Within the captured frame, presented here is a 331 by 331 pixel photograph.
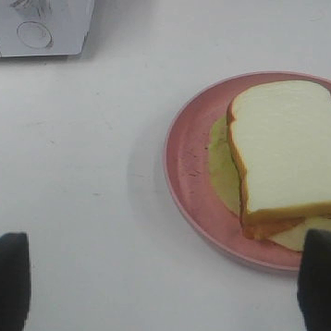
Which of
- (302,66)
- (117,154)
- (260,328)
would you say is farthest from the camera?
(302,66)

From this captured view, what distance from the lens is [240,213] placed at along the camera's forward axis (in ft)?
1.180

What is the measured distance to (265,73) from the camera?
456mm

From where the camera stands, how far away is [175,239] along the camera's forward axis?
1.256ft

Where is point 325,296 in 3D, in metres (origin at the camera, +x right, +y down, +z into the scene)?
(0.036, 0.029, 0.107)

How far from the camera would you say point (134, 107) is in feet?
1.574

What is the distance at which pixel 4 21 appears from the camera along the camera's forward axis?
48.2cm

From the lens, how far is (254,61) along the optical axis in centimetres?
51.2

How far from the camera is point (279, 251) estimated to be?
0.362 metres

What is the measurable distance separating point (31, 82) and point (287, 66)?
28.6cm

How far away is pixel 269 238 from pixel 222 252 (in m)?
0.040

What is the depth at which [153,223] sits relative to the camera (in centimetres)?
39.4

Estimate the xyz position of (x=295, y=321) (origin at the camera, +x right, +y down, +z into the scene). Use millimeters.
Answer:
(93, 111, 338)

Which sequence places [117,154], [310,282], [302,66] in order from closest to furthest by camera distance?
[310,282], [117,154], [302,66]

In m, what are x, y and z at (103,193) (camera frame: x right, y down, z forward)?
(-0.056, 0.025, 0.416)

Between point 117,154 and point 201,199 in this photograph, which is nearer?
point 201,199

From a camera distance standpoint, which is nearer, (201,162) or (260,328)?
(260,328)

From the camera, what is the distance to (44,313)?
354mm

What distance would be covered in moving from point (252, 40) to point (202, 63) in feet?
0.229

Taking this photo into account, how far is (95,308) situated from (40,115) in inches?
8.69

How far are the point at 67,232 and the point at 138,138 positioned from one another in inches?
4.61

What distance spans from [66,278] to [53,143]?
14.5cm

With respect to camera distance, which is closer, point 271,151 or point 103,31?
point 271,151
